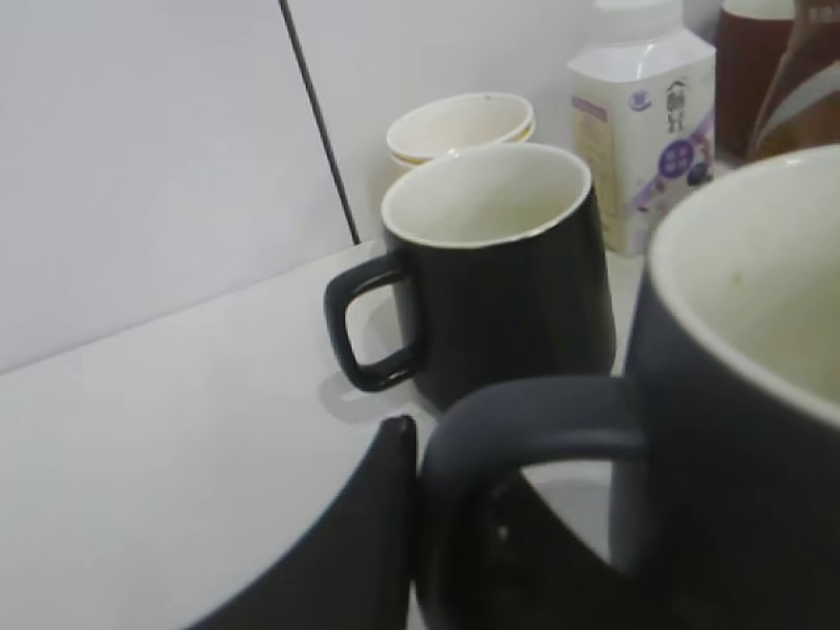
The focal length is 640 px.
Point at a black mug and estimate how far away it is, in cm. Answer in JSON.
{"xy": [494, 263], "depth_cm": 21.4}
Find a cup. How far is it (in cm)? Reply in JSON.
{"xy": [450, 125], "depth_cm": 33.2}
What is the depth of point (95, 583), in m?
0.23
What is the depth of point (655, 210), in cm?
32.4
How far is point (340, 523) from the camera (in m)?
0.08
